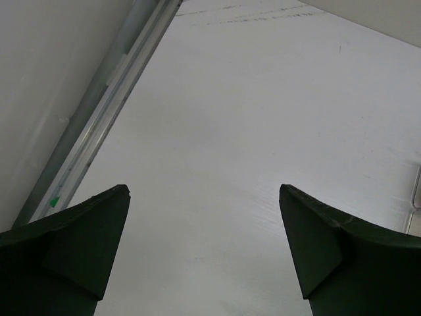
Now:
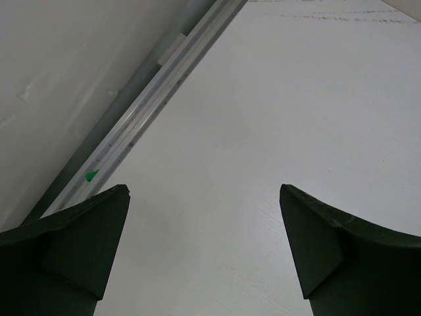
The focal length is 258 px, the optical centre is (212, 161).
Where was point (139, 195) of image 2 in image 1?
hidden
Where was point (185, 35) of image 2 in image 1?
[126, 53]
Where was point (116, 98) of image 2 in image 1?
[69, 124]
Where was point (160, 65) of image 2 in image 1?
[107, 85]
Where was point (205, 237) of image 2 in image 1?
[172, 236]
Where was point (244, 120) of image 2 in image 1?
[189, 123]
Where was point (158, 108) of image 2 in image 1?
[108, 126]
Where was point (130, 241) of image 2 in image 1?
hidden
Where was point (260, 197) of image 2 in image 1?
[215, 188]
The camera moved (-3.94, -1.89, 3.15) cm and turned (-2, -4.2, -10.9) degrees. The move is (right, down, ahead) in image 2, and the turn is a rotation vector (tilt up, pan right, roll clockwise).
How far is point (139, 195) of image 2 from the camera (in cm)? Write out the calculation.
In image 1: hidden, so can't triangulate
Depth by eye ≈ 35.2 cm
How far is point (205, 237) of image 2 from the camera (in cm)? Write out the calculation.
In image 1: (172, 236)
Lens distortion: small
Without the rotation = (172, 236) rotated by (2, 4.2, 10.9) degrees = (179, 219)
Disparity in x = 179 - 205 = -26 px
Pixels from centre = 179 - 212 = -33 px
Depth = (focal length * move right - pixels from centre * move ahead) / disparity = (258 * (-3.94) - (-33) * 3.15) / (-26) = (-1016.52 - (-103.95)) / (-26) = -912.57 / (-26) = 35.1 cm
